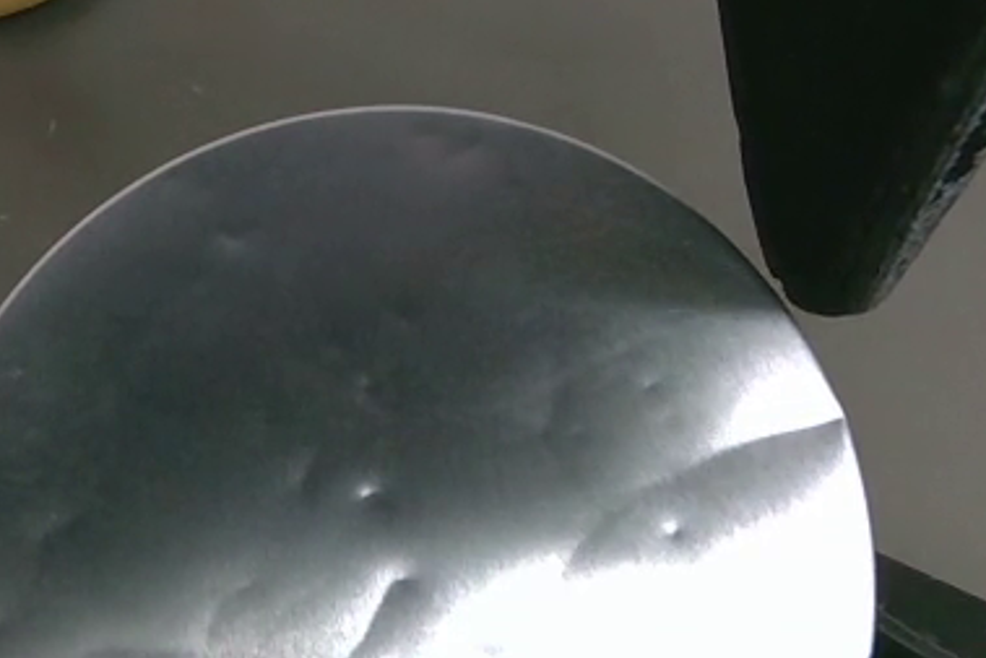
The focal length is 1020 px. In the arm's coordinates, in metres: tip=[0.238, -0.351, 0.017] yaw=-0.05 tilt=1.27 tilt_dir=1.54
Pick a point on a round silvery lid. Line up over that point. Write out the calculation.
Round silvery lid: pixel (391, 552)
Spot straight below the gripper: (384, 483)
Gap right in the picture ≈ 0.005 m
Gap up in the picture ≈ -0.023 m
Picture right, in the arm's axes = (cos(yaw), sin(yaw)) = (cos(-0.05), sin(-0.05)) = (0.999, -0.050)
Picture up, in the arm's axes = (-sin(yaw), cos(yaw)) = (0.050, 0.999)
Move = gap right · picture right + gap up · picture up = 0.005 · (0.999, -0.050) + (-0.023) · (0.050, 0.999) = (0.004, -0.023) m
Target = tip + move = (0.238, -0.351) + (0.004, -0.023) = (0.242, -0.374) m
Distance to move = √(0.004² + (-0.023)²) = 0.023 m
Lined up before the move (within 0.02 m)? 0.023 ≥ 0.02, so no
